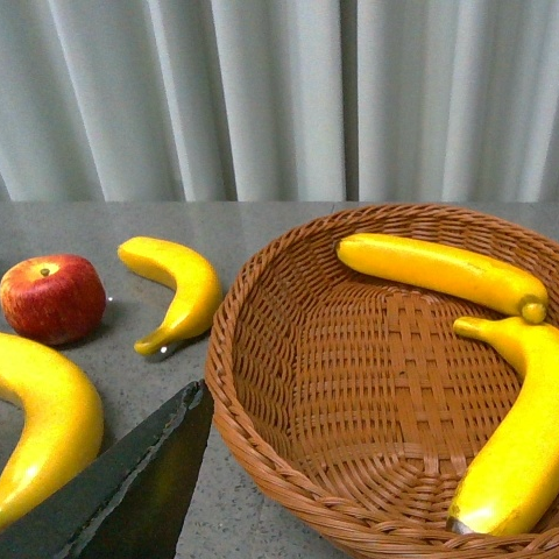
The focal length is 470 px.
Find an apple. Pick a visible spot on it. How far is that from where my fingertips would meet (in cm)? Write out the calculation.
Where the fingertips would meet: pixel (384, 389), depth ≈ 10.0 cm
Apple: pixel (52, 296), depth ≈ 34.5 cm
Ahead = object depth - fingertip depth = 34.5 - 10.0 = 24.5 cm
Right of the fingertips ≈ -22.9 cm
Down from the fingertips ≈ -1.4 cm
Distance = sqrt(ahead^2 + right^2 + down^2) = sqrt(24.5^2 + (-22.9)^2 + (-1.4)^2) = 33.6 cm
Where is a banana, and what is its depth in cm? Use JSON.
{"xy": [22, 372], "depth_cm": 29.2}
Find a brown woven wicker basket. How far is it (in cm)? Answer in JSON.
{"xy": [355, 410], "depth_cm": 29.1}
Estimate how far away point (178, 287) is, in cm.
39.3
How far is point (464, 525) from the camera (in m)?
0.189
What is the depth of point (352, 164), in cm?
65.3
